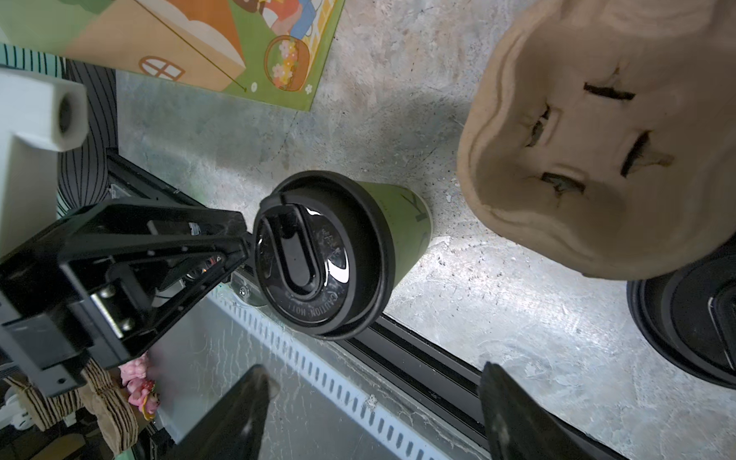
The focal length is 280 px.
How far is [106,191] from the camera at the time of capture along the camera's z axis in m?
0.58

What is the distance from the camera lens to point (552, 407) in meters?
0.21

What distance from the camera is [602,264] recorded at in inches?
4.83

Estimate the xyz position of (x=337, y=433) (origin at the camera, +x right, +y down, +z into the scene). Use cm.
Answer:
(-3.5, 21.8, 33.4)

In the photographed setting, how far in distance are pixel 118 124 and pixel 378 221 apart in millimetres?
618

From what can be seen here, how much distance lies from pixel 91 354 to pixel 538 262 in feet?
0.88

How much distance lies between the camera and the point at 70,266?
13.1 cm

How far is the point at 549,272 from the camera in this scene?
196mm

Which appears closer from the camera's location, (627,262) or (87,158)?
(627,262)

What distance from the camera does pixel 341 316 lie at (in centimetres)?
13.8

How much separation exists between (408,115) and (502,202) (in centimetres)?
11.9

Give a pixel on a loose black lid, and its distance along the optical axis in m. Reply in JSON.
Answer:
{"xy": [708, 319], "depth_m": 0.146}

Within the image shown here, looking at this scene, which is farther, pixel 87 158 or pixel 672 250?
pixel 87 158

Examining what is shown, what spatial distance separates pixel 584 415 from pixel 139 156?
662 mm

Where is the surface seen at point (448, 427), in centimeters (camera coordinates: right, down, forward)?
(7.1, 16.3, 25.6)

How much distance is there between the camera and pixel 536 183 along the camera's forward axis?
0.520 feet

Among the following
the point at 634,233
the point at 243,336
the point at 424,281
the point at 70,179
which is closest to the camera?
the point at 634,233

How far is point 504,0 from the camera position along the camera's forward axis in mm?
182
